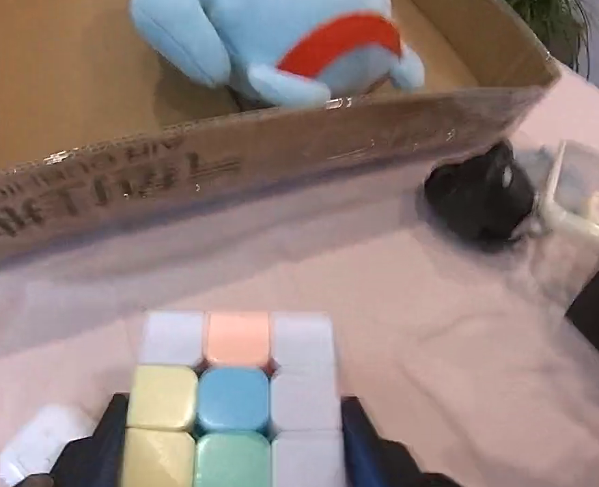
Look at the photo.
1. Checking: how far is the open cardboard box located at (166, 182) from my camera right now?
18.5cm
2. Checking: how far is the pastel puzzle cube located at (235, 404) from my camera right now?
10.0cm
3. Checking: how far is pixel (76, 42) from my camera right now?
25.7cm
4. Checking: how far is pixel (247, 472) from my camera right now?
8.8cm
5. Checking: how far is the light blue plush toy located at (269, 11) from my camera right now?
19.5cm
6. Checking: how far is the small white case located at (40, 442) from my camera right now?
12.2cm
